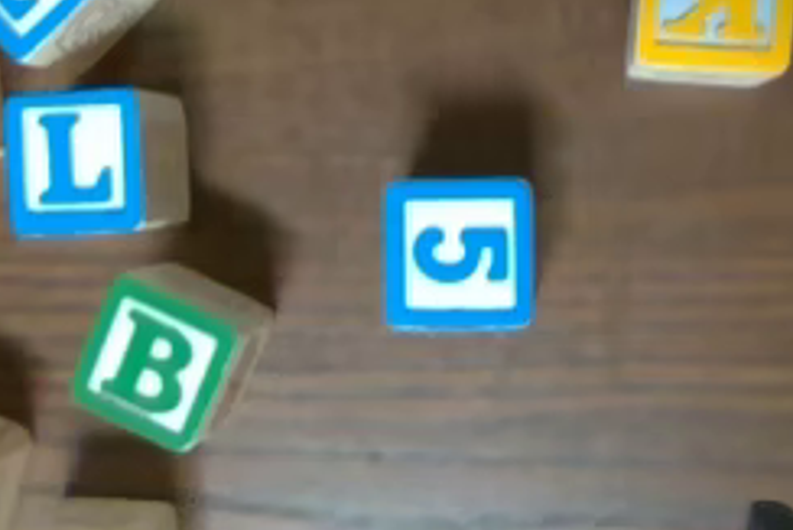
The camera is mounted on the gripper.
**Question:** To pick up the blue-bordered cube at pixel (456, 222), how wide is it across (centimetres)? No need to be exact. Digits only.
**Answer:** 3

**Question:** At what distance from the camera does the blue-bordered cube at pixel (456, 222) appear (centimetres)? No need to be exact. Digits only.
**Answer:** 21

